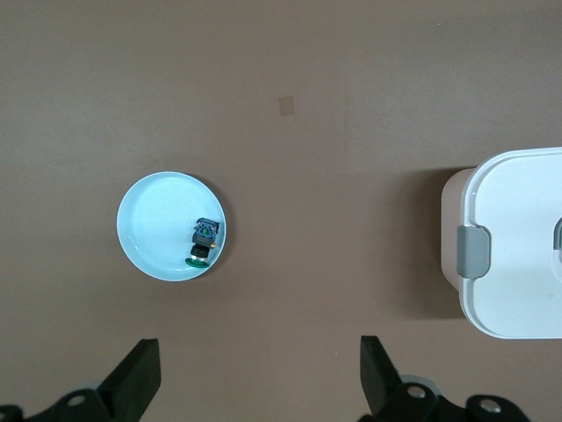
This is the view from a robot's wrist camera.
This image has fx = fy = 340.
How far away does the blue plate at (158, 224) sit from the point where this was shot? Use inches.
about 23.0 in

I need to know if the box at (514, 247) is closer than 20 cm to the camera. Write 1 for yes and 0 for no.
0

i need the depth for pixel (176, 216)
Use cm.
about 58.0 cm

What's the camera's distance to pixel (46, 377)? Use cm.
about 63.4 cm

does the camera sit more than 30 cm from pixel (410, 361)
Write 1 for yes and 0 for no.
1

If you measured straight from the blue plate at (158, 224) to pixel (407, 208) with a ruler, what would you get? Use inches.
about 16.6 in

